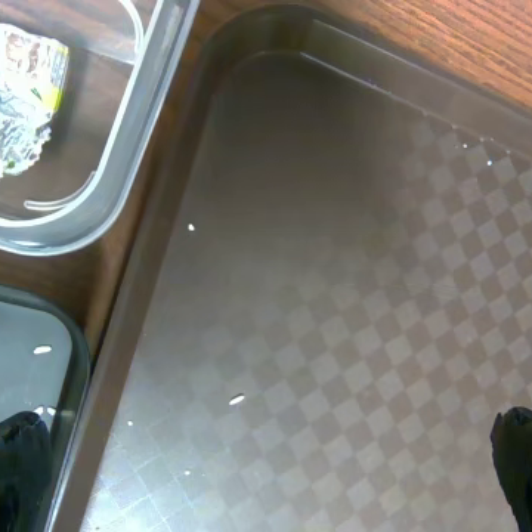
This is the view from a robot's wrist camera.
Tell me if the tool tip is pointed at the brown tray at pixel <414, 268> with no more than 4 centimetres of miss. no
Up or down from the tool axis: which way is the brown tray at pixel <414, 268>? down
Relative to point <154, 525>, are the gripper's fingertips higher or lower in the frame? higher
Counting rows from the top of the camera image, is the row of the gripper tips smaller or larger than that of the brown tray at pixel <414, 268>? larger
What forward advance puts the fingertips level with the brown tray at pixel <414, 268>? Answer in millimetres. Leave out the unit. 142
